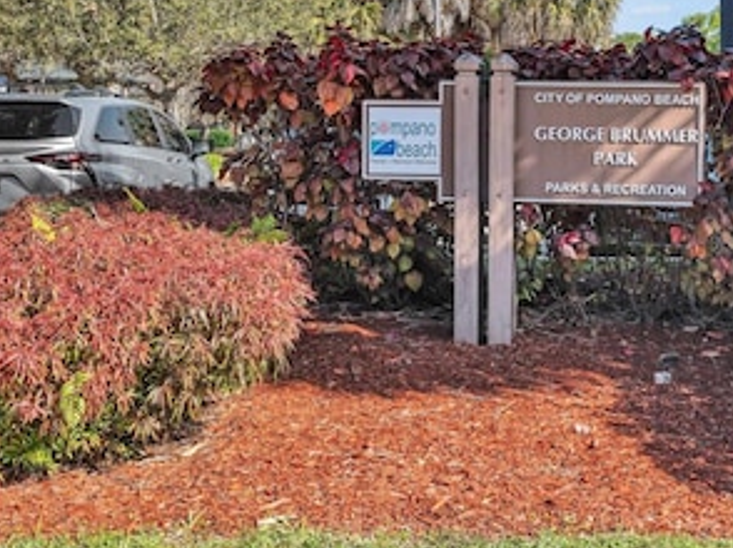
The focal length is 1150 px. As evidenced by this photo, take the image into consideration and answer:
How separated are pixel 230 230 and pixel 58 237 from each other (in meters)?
1.31

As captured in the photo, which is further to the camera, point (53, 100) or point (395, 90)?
point (53, 100)

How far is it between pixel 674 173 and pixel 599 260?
3.13 feet

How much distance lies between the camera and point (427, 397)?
547cm

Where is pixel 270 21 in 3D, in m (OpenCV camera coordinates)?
(-2.29, -6.07, 27.67)

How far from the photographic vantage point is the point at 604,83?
20.2 ft

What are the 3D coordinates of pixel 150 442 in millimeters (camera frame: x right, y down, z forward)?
(-894, 699, 5115)

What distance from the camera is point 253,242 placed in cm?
607

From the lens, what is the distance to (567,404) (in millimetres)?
5310

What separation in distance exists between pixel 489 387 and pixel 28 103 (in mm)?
7406

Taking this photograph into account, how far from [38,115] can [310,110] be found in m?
5.52

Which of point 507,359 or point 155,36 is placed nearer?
point 507,359

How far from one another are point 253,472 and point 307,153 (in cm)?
265

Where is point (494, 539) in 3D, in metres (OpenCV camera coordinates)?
(0.44, 0.88, 3.94)

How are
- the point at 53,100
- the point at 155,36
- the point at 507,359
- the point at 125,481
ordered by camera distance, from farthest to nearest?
the point at 155,36
the point at 53,100
the point at 507,359
the point at 125,481

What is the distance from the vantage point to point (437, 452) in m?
4.78

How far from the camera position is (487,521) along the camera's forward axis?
413 centimetres

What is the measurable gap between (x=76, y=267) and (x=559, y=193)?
8.54ft

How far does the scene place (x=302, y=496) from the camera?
4.44m

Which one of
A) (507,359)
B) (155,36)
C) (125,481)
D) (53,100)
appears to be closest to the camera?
(125,481)

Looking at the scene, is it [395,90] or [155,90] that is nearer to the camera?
[395,90]

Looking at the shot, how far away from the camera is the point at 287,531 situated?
4.09 m

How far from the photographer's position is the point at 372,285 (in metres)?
6.76
